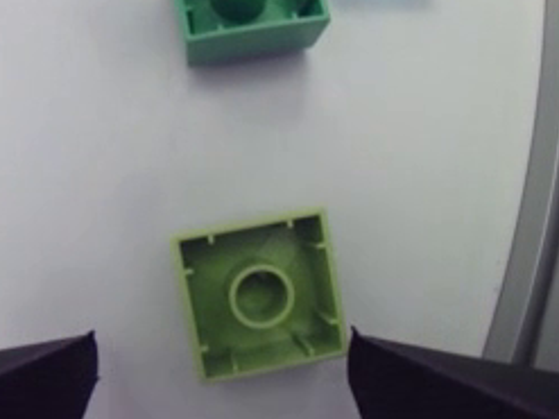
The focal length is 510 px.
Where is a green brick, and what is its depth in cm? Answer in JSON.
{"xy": [259, 281], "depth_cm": 10.9}
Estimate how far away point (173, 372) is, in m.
0.124
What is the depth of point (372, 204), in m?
0.126
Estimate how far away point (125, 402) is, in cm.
12.3
